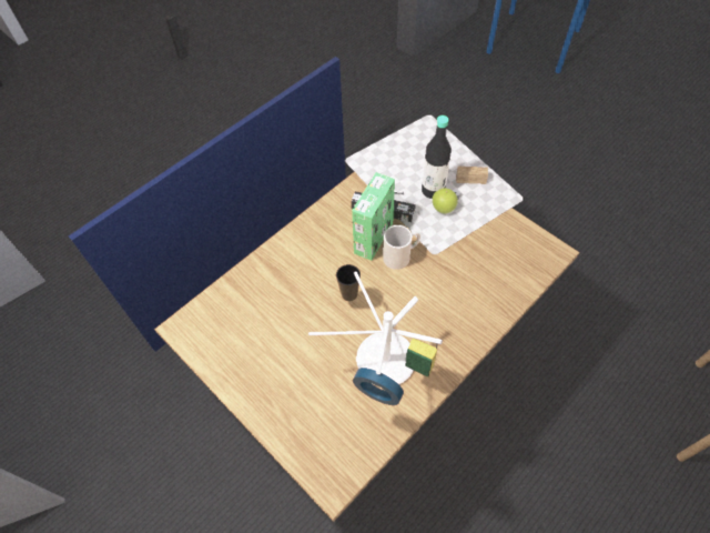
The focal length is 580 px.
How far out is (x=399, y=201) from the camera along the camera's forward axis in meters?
1.808

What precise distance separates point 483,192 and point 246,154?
0.790m

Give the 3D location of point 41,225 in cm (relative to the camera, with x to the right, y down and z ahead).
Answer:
(-139.5, -18.0, 260.2)

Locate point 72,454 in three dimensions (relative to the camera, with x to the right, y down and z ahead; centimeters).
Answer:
(-99.1, 66.0, 205.2)

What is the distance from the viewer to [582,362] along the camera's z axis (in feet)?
7.199

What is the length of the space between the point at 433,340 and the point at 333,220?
63.0cm

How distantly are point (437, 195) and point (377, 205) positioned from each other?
0.278 meters

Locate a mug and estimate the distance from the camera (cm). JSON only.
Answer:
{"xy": [398, 238], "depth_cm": 172.0}

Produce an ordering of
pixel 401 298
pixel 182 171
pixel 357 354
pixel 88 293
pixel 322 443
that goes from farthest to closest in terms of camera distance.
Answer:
pixel 88 293
pixel 182 171
pixel 401 298
pixel 357 354
pixel 322 443

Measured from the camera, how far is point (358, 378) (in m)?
1.265

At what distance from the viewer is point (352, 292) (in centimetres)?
156.2

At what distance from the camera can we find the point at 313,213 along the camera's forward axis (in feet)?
6.047

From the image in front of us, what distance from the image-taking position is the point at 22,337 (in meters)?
2.306

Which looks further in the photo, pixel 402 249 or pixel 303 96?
pixel 303 96

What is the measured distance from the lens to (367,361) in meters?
1.554

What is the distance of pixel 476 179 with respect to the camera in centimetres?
187.2

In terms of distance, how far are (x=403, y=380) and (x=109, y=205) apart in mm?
1774

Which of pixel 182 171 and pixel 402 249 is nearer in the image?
pixel 402 249

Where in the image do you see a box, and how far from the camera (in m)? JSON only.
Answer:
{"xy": [373, 215], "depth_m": 1.571}

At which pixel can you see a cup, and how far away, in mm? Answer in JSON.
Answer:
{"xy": [347, 278], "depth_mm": 1596}
